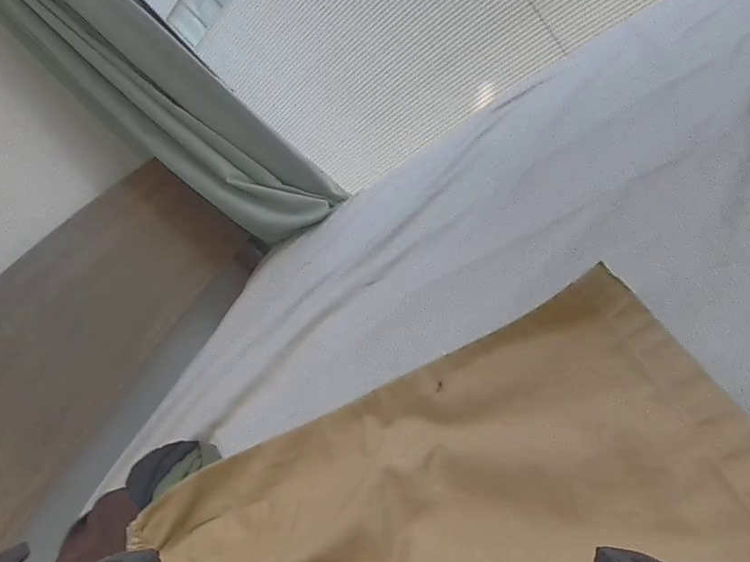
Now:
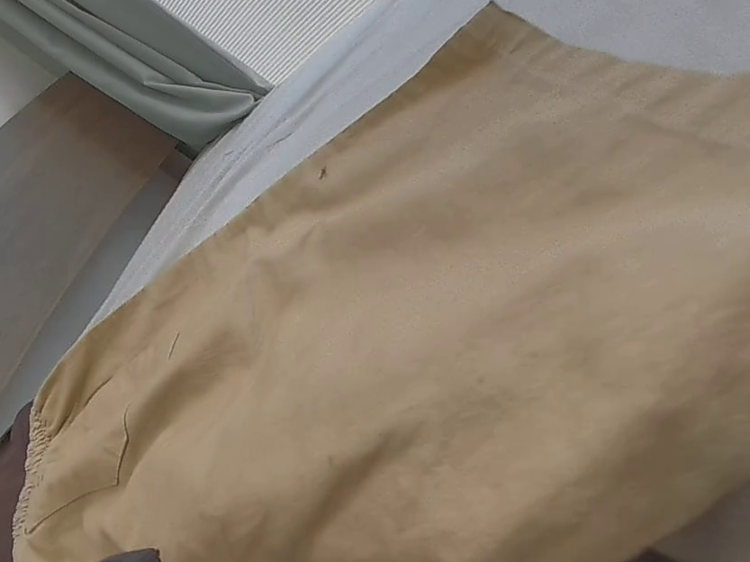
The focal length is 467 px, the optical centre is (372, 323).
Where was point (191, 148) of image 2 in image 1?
[263, 242]
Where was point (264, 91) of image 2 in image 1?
[338, 199]
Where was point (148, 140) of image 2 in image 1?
[223, 232]
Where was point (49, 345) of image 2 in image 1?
[114, 421]
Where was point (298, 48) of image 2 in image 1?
[370, 155]
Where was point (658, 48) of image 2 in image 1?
[735, 359]
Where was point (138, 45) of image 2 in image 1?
[224, 143]
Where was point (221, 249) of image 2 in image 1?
[337, 428]
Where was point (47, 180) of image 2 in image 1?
[127, 261]
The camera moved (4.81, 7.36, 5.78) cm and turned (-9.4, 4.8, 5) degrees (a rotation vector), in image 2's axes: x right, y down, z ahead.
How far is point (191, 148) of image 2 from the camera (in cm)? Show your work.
Match in image 1: (263, 242)
Lens distortion: too large to triangulate
Depth ≈ 127.5 cm
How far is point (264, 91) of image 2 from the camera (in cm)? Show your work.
Match in image 1: (338, 199)
Lens distortion: too large to triangulate
Depth ≈ 115.2 cm
